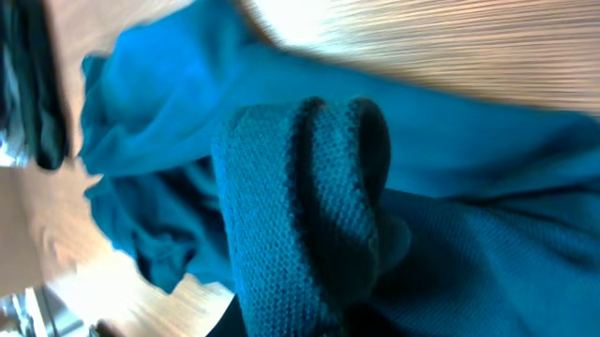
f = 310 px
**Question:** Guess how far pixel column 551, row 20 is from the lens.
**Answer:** 128 mm

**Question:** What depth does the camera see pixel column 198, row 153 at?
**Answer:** 231 mm

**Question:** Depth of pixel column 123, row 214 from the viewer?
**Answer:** 296 mm

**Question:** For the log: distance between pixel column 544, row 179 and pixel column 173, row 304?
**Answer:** 420 mm

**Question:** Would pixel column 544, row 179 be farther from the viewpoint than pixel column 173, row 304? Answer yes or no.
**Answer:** No

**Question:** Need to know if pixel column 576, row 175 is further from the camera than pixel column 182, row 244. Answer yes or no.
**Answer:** No

